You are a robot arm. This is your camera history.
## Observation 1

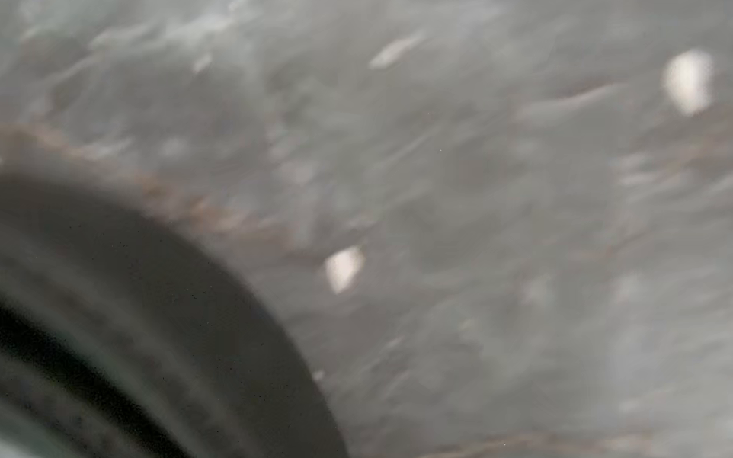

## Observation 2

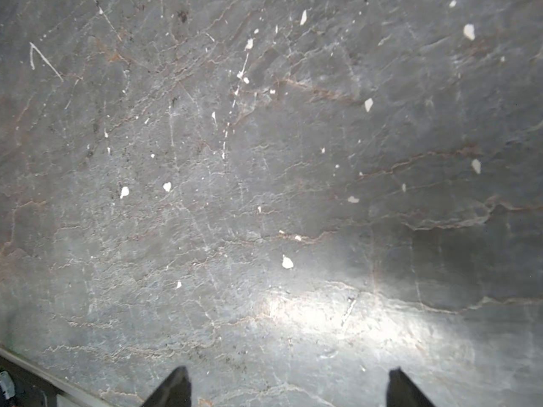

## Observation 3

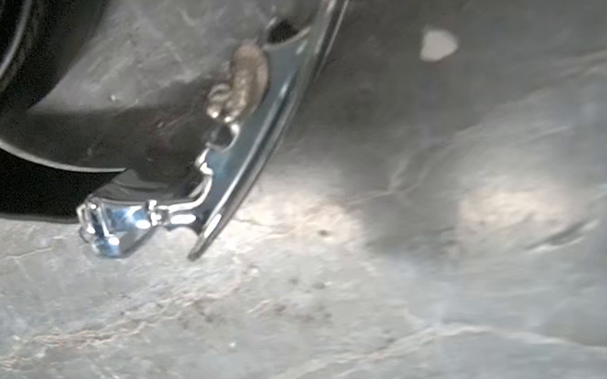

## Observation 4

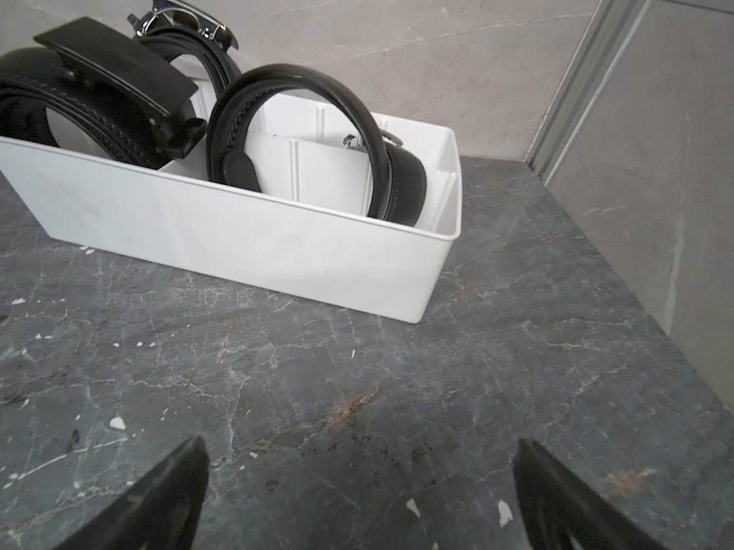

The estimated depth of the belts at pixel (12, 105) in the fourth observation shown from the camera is eighteen centimetres.
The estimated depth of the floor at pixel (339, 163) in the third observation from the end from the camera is sixteen centimetres.
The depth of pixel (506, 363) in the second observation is twelve centimetres.
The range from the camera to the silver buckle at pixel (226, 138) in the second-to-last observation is twelve centimetres.
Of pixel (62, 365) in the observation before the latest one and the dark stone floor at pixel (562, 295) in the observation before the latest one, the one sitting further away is pixel (62, 365) in the observation before the latest one.
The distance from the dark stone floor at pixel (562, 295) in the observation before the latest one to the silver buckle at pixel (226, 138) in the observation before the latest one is ten centimetres.
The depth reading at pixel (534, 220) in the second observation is twelve centimetres.
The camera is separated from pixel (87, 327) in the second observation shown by twenty-nine centimetres.
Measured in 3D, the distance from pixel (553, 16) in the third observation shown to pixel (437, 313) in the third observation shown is eight centimetres.
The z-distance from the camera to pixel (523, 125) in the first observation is seven centimetres.
